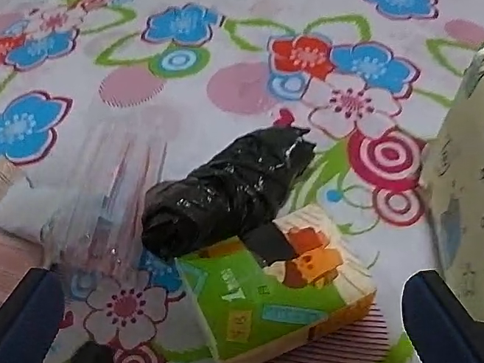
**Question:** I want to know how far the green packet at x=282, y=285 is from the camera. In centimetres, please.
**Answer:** Around 17.9 centimetres.

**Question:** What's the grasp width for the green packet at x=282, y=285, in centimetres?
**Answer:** Around 6.9 centimetres.

